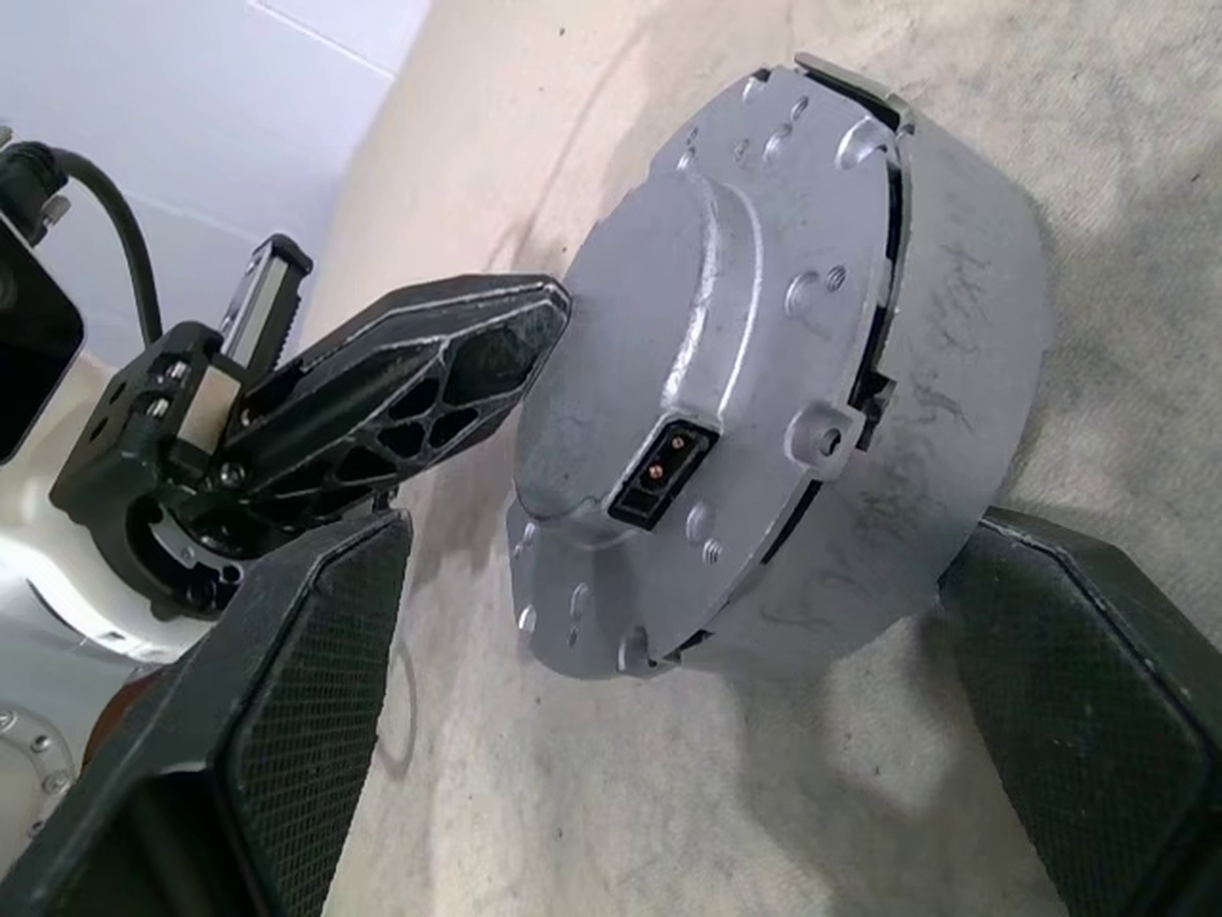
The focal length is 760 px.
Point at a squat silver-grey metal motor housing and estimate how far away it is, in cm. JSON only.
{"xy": [774, 415], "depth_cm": 8.2}
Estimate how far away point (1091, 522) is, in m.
0.086
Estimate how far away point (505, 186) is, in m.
0.288
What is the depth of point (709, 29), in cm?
18.0
